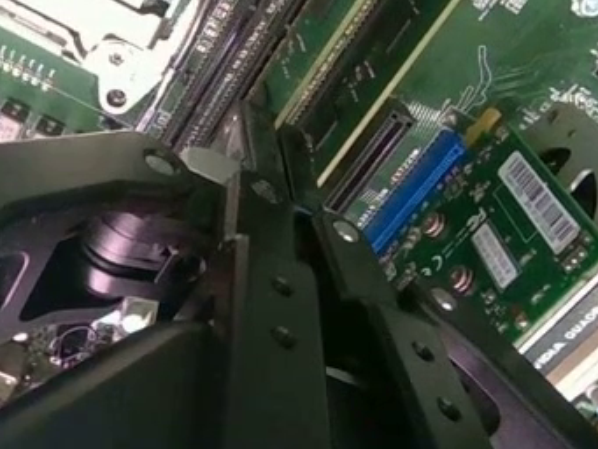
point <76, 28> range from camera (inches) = 6.6
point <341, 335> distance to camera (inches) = 4.3
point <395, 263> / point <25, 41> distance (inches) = 4.6
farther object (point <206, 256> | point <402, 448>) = point <206, 256>
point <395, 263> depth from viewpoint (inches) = 7.8
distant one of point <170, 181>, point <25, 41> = point <25, 41>
